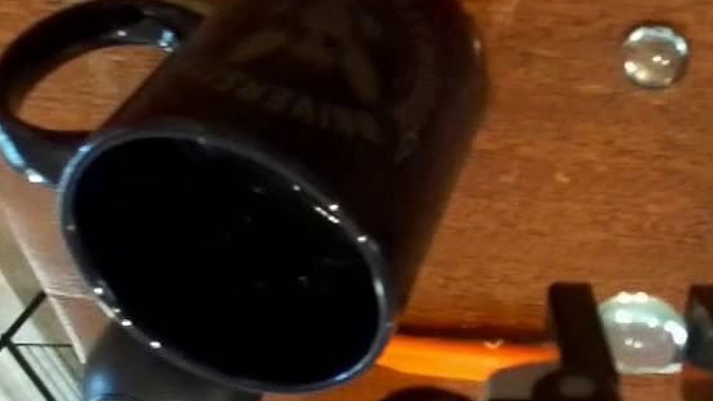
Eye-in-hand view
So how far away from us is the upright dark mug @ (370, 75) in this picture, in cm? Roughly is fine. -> 22
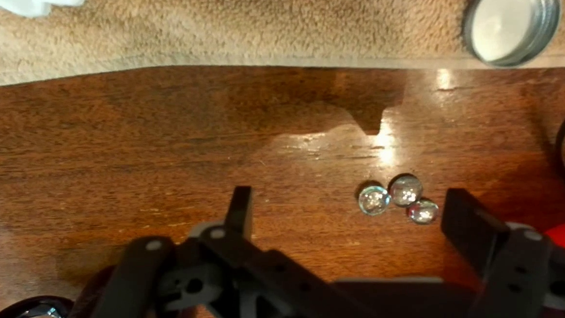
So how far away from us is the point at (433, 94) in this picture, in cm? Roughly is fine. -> 20
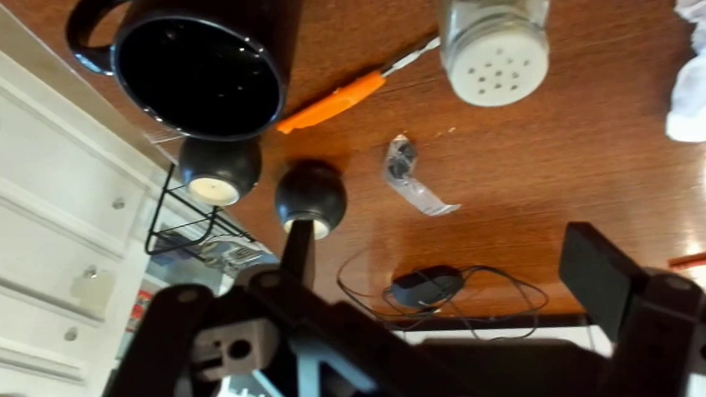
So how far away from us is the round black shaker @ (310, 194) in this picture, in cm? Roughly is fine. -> 40
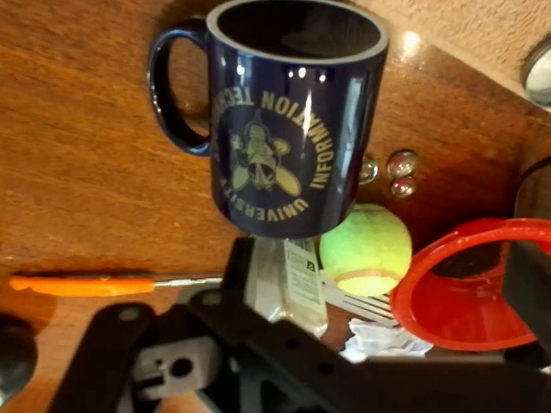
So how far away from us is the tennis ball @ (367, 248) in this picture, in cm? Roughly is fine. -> 29
